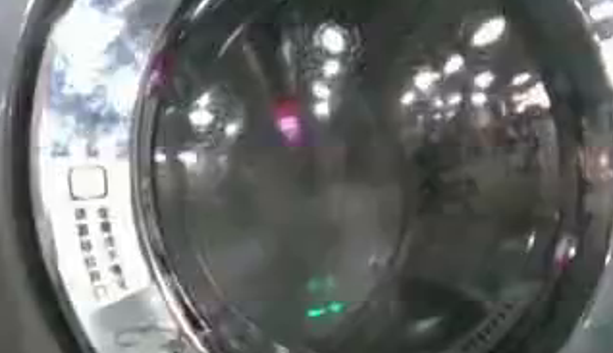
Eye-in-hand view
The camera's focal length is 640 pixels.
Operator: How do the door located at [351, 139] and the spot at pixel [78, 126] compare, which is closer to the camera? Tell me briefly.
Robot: The spot at pixel [78, 126], it seems.
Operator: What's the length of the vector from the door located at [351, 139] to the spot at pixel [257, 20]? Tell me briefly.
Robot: Looks like 12.5 cm.
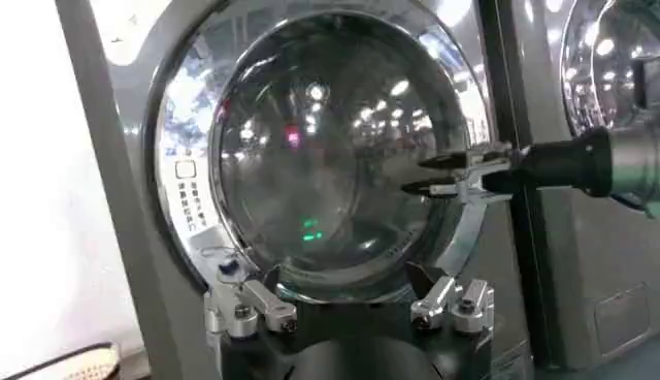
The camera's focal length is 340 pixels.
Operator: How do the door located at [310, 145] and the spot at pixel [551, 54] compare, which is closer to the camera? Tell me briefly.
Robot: The door located at [310, 145], it seems.
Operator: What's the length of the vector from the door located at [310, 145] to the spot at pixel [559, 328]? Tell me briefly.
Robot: Looks like 65.6 cm.
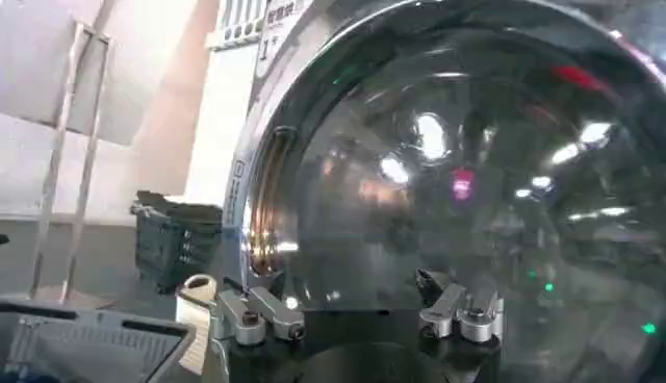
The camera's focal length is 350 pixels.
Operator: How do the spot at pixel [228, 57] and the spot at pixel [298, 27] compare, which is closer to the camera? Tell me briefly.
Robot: The spot at pixel [298, 27], it seems.
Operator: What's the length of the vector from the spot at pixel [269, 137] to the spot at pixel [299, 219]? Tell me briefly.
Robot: Looks like 11.7 cm.
